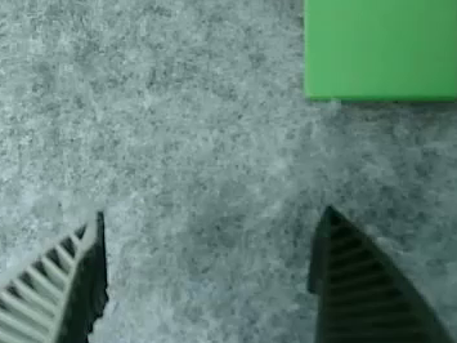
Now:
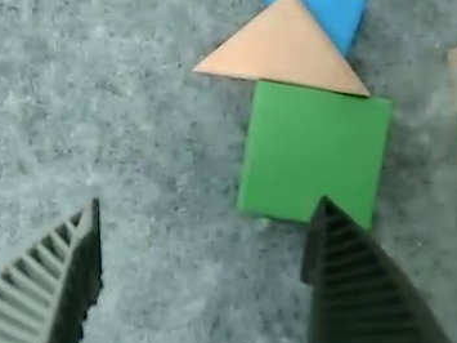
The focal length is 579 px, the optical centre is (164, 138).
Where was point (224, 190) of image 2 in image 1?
[289, 89]
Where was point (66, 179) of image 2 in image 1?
[123, 107]
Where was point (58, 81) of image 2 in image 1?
[106, 13]
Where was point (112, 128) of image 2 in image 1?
[164, 48]
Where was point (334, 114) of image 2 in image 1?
out of view
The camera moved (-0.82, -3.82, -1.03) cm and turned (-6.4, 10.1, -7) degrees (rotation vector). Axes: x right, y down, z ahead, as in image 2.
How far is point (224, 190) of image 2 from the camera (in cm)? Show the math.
Match in image 1: (289, 89)
Lens distortion: small
Corrected for the turn = (289, 89) rotated by (6.4, -10.1, 7) degrees = (195, 34)
Disparity in y = 34 - 190 = -156 px
Pixels from centre = 34 - 138 = -104 px
Depth = (focal length * move down - pixels from centre * move ahead) / disparity = (579 * (-3.82) - (-104) * (-1.03)) / (-156) = (-2211.78 - 107.12) / (-156) = -2318.9 / (-156) = 14.9 cm
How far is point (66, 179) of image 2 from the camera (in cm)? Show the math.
Match in image 1: (123, 107)
Lens distortion: small
Corrected for the turn = (123, 107) rotated by (6.4, -10.1, 7) degrees = (25, 28)
Disparity in y = 28 - 179 = -151 px
Pixels from centre = 28 - 138 = -110 px
Depth = (focal length * move down - pixels from centre * move ahead) / disparity = (579 * (-3.82) - (-110) * (-1.03)) / (-151) = (-2211.78 - 113.3) / (-151) = -2325.08 / (-151) = 15.4 cm
